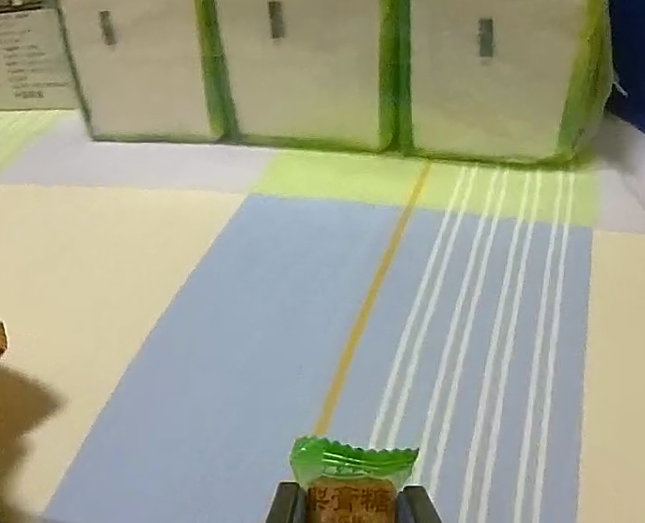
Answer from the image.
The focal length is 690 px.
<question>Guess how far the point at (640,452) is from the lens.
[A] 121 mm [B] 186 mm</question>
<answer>B</answer>
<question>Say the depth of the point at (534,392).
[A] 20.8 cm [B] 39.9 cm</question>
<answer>A</answer>
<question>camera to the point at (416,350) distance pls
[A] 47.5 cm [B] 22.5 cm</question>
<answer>B</answer>
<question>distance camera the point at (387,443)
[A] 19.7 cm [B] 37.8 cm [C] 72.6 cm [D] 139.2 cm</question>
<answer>A</answer>
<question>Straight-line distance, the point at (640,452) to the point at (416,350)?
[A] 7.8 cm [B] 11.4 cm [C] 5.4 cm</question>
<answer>A</answer>
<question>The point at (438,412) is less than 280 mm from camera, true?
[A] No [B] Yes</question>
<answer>B</answer>
